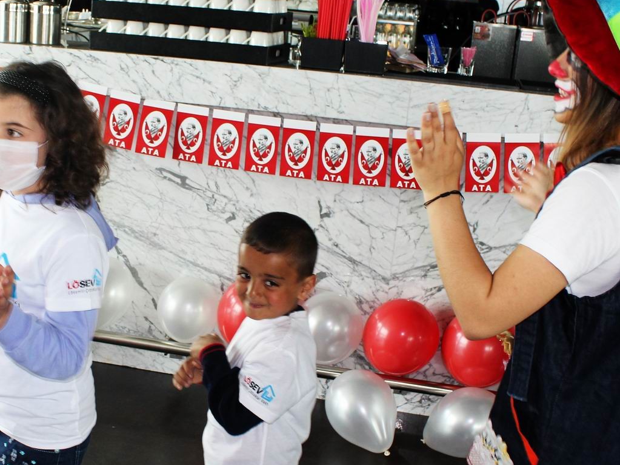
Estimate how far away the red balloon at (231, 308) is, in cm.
321.5
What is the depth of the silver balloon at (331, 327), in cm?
323.8
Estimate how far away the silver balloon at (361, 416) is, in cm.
300.6
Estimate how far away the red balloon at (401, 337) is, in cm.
321.5
